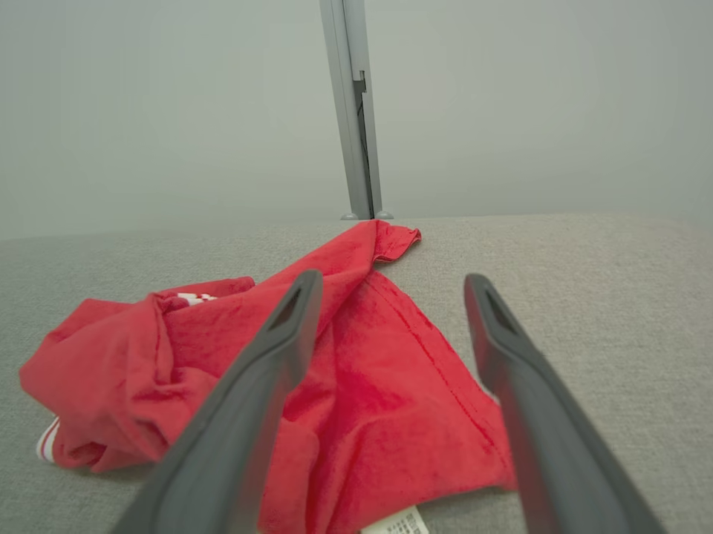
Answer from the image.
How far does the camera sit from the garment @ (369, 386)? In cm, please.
20.5
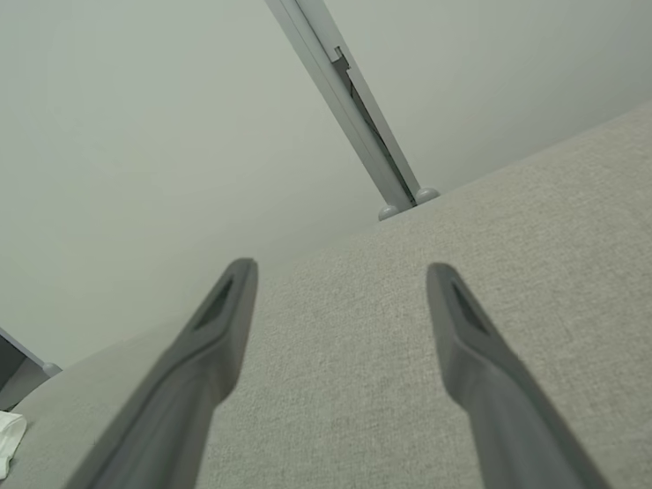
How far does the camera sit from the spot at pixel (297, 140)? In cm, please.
68.6
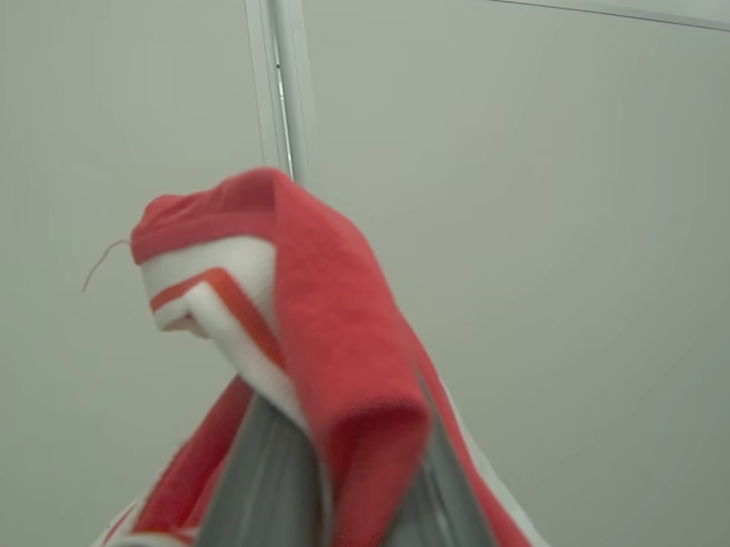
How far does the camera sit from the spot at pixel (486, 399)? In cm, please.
59.1
